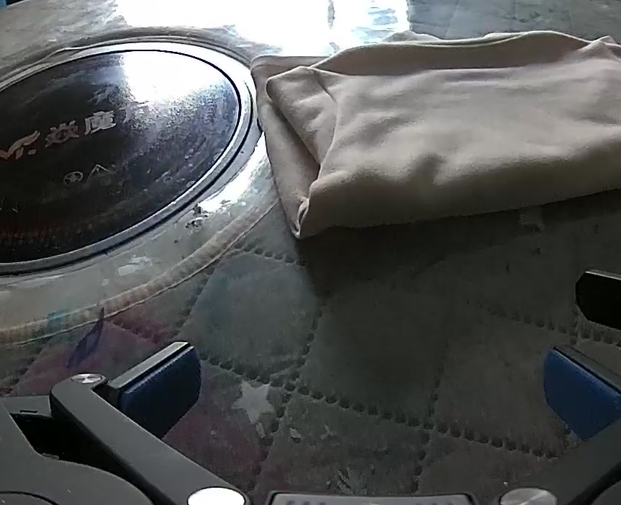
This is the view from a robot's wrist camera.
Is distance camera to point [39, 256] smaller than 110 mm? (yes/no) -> No
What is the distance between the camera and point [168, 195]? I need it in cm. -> 26.5
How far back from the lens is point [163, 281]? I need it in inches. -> 8.8
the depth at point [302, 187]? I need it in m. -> 0.249
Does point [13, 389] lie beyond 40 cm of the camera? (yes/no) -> No
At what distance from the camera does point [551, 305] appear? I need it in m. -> 0.207
